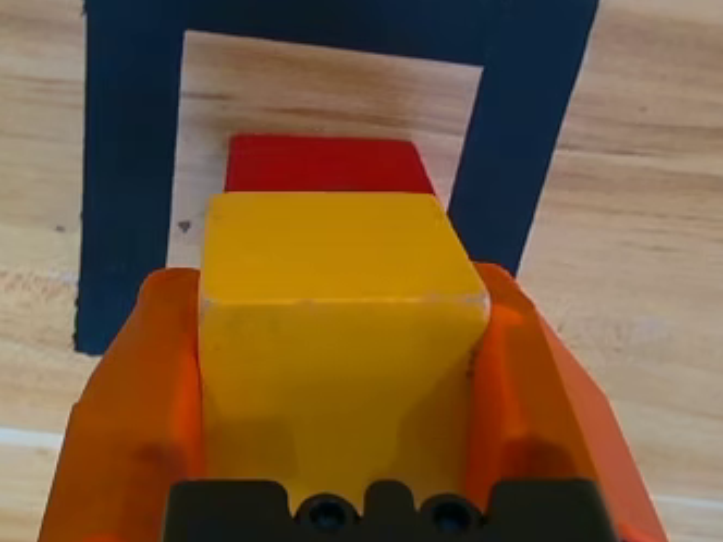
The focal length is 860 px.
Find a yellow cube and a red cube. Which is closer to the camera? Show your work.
Yellow cube: at (340, 327), depth ~ 12.0 cm
Red cube: at (329, 164), depth ~ 17.1 cm
Compare the depths: 12.0 < 17.1
Closer to the camera: yellow cube
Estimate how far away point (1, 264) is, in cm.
20.0
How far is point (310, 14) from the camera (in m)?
0.174
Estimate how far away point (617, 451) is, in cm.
10.4
